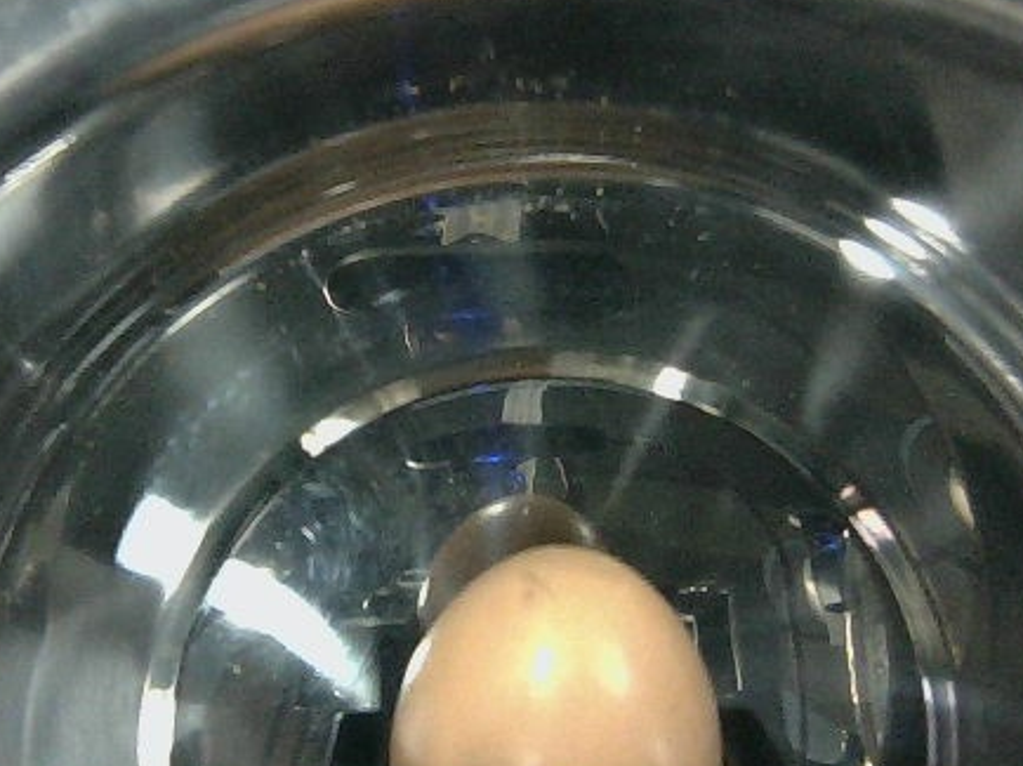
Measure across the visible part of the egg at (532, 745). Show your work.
Physical span ≈ 3.9 cm
Endpoints: (392, 745), (720, 745)
Apparent span = 720 − 392 = 328 px
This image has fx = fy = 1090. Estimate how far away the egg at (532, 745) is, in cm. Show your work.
Depth = focal length × physical span / apparent span = 1090 × 3.9 / 328 = 13.0 cm
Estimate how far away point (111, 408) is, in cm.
16.2
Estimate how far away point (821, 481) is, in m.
0.178
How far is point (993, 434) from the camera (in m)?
0.160
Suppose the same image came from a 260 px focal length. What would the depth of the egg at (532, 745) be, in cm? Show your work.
Depth = focal length × physical span / apparent span = 260 × 3.9 / 328 = 3.1 cm
